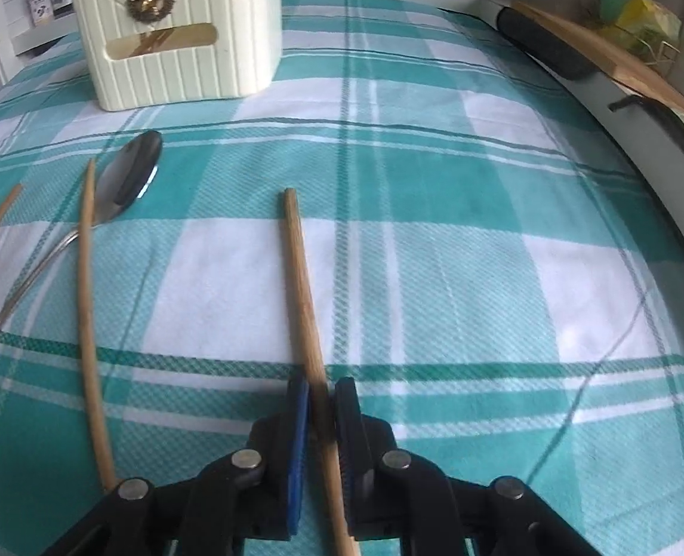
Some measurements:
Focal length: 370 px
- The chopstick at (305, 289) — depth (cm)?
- About 15.2 cm.
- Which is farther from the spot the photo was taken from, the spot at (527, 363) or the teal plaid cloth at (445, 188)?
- The teal plaid cloth at (445, 188).
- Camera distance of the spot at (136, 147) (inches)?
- About 7.0 in.
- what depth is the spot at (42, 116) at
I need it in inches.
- About 10.2 in.
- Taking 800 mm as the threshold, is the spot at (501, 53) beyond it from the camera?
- No.
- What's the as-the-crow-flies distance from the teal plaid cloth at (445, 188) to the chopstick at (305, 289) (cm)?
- About 10.6 cm.
